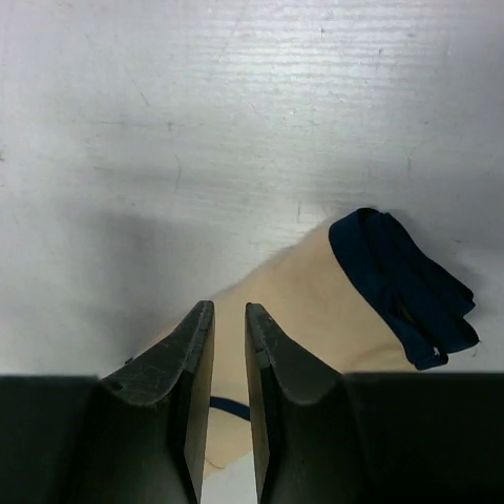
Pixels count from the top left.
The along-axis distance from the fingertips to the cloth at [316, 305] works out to 36 millimeters.
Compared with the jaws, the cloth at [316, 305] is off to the right.
